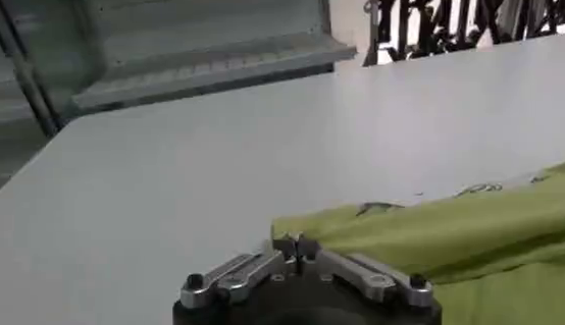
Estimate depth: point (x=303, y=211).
That's 305 millimeters.
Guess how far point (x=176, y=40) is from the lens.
Estimated at 1321 millimeters.
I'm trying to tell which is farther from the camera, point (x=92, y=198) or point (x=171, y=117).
That's point (x=171, y=117).
